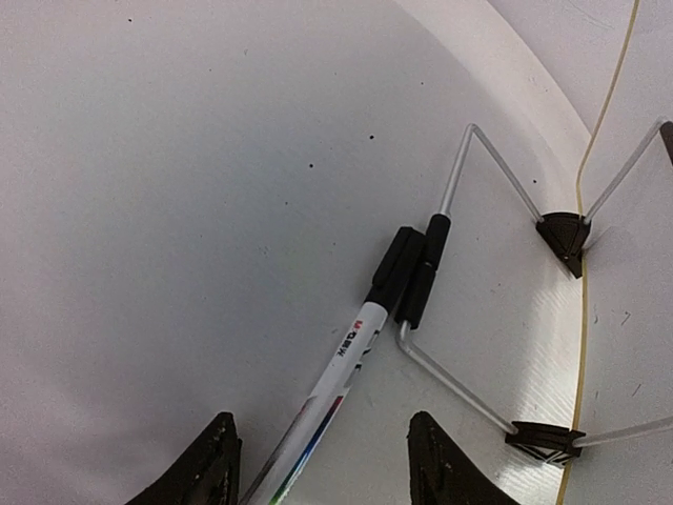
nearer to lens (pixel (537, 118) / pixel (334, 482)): pixel (334, 482)
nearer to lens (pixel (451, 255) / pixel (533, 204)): pixel (451, 255)
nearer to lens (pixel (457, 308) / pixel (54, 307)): pixel (54, 307)
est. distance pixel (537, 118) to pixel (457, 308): 300 millimetres
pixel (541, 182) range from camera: 275 millimetres
